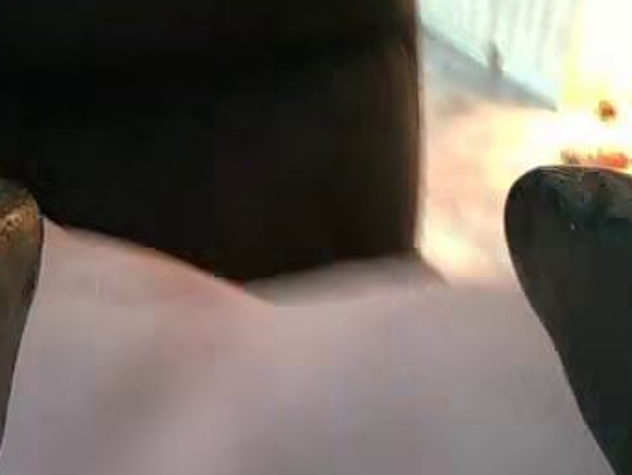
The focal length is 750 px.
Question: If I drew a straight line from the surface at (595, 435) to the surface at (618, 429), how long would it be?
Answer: 5 millimetres.

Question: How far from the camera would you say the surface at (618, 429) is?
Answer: 86 millimetres.

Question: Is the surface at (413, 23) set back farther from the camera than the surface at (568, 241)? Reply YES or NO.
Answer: YES.

